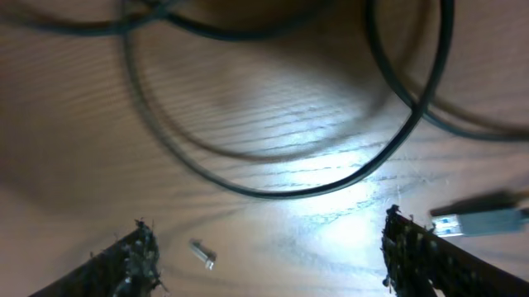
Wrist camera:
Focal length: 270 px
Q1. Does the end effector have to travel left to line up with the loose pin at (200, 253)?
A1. Yes.

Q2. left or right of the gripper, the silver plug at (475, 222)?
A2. right

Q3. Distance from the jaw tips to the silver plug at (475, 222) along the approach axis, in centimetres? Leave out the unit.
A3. 4.5

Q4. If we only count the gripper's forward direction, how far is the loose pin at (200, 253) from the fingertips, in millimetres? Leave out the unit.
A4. 75

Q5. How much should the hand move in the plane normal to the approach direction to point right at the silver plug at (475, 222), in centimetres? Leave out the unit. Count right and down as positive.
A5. 11.8, 2.8

